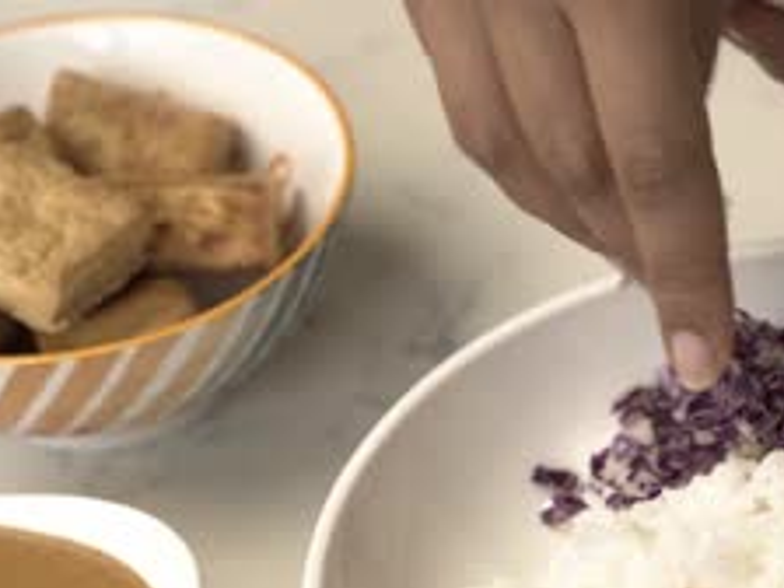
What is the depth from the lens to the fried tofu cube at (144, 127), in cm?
83.8
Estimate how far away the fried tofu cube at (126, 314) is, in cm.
78.1
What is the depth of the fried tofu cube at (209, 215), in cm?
79.8
